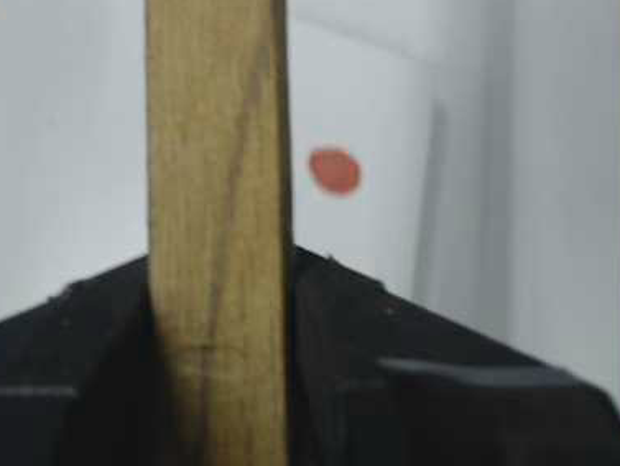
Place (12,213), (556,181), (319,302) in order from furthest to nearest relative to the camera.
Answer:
(556,181) > (12,213) > (319,302)

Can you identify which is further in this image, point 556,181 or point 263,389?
point 556,181

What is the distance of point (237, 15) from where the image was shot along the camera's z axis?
0.386ft

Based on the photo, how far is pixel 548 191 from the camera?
0.39 meters

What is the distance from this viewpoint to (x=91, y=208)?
12.85 inches

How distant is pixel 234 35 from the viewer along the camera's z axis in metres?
0.12

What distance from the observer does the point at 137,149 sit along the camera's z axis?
339 millimetres

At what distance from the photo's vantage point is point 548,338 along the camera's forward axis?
14.53 inches

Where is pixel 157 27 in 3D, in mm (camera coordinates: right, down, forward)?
(-17, -23, 118)

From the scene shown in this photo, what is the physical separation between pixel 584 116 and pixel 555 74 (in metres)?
0.02

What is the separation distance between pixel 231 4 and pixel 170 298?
3.3 cm

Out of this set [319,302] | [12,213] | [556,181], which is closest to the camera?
[319,302]

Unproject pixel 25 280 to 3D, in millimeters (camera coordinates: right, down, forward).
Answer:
(-84, 14, 311)

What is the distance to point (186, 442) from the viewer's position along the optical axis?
0.12 metres

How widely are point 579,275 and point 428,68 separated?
0.296 feet

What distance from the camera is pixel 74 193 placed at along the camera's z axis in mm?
326

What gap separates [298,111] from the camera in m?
0.34

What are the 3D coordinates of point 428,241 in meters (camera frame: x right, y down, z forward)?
(0.040, 0.003, 0.365)

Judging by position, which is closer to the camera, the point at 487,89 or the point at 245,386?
the point at 245,386

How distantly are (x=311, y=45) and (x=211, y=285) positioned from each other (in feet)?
0.81

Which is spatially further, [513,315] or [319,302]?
[513,315]

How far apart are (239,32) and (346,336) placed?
0.126 ft

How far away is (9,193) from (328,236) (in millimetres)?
98
